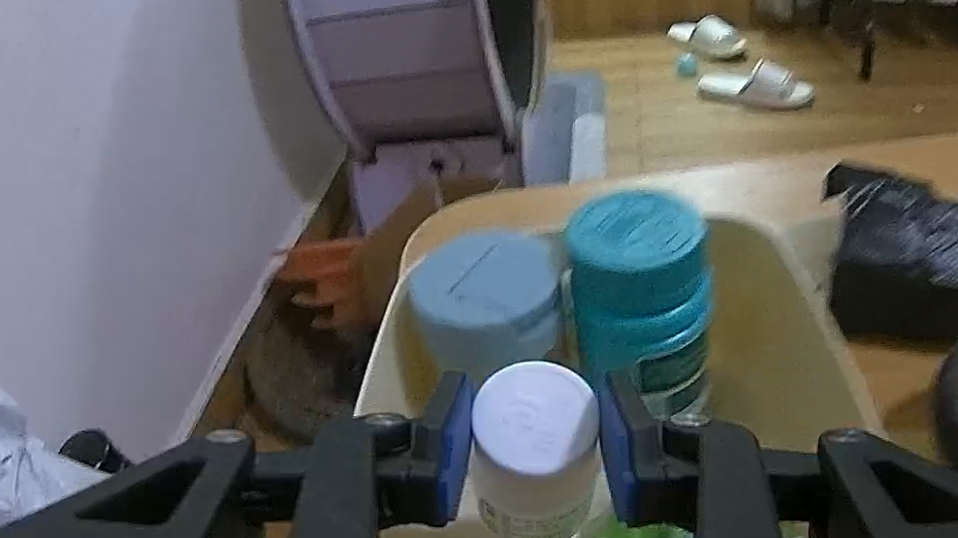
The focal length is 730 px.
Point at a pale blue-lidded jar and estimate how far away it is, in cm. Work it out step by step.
Position in the image: (480, 296)
Edges: (413, 320), (559, 291)
Span in pixels = √((559 − 413)² + (320 − 291)²) = 149 px
True span ≈ 4.6 cm
Distance = focal length × true span ÷ span in pixels = 730 × 4.6 ÷ 149 = 22.5 cm
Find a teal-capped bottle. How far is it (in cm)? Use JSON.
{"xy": [640, 276], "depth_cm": 21.0}
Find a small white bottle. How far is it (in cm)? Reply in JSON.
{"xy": [533, 456], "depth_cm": 12.6}
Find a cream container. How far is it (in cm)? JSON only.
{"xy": [824, 334], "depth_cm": 20.1}
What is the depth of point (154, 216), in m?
0.820
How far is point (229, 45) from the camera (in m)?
0.994
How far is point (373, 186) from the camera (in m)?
1.201
